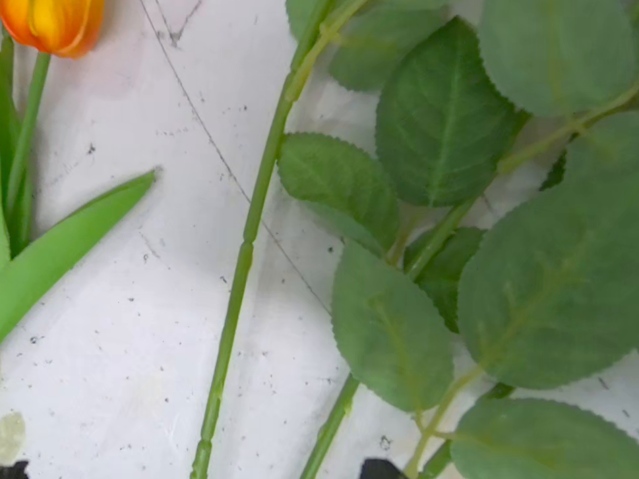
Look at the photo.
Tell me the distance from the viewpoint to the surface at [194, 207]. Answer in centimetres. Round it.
It's about 16 centimetres away.

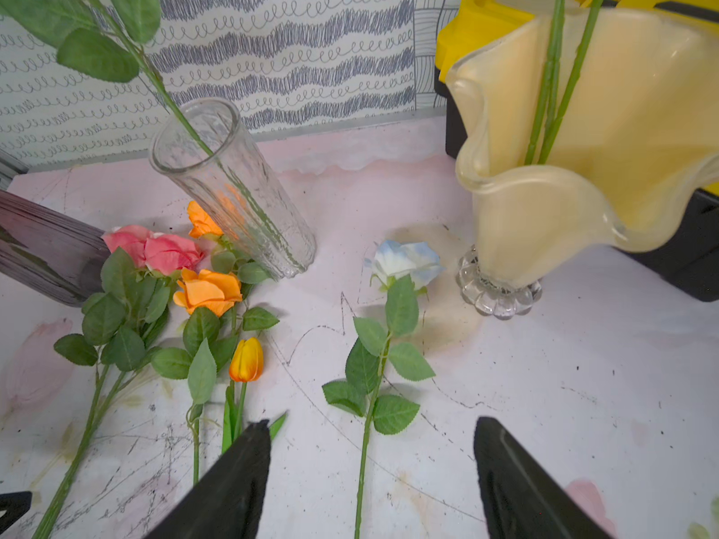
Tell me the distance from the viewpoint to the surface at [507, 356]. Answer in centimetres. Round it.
It's about 32 centimetres away.

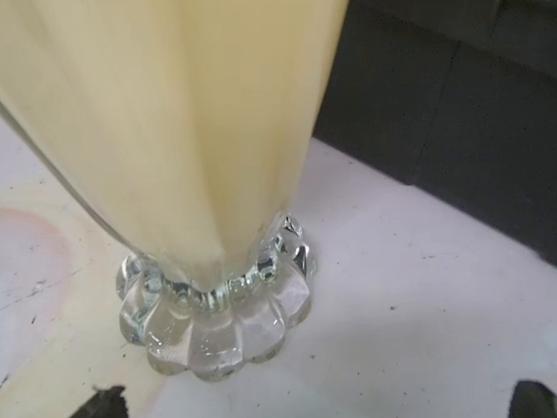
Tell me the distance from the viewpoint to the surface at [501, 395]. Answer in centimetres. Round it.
It's about 18 centimetres away.

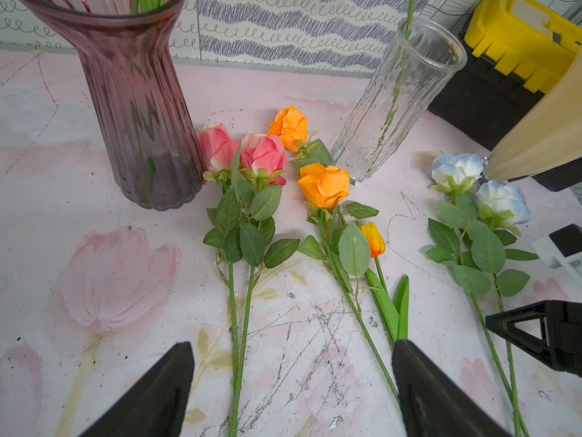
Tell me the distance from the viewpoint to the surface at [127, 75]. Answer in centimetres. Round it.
It's about 17 centimetres away.

